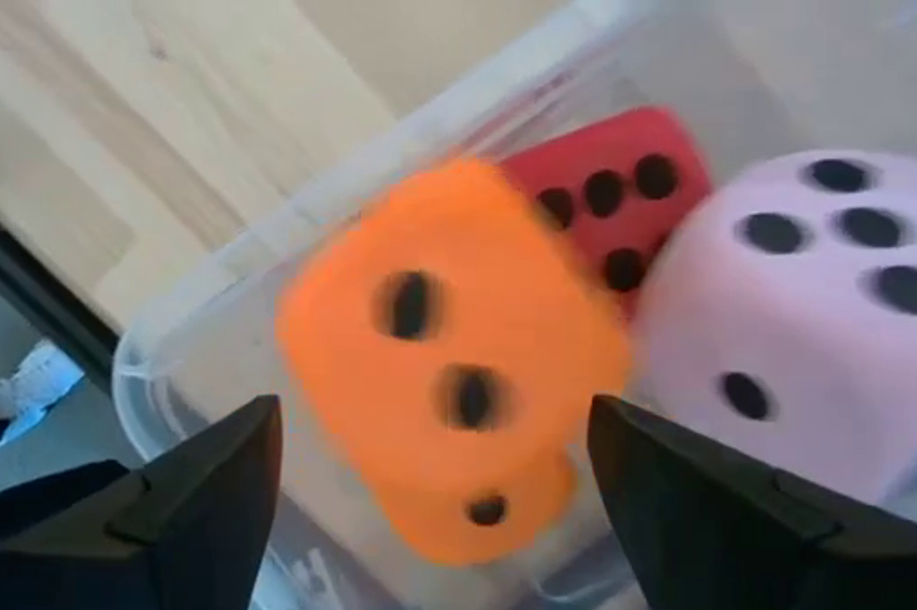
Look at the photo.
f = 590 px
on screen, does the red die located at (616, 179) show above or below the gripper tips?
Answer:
Above.
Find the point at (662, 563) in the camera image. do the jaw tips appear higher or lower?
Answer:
Higher.
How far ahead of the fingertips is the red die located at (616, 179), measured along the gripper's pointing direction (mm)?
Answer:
122
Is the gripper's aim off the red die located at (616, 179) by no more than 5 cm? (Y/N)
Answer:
N.
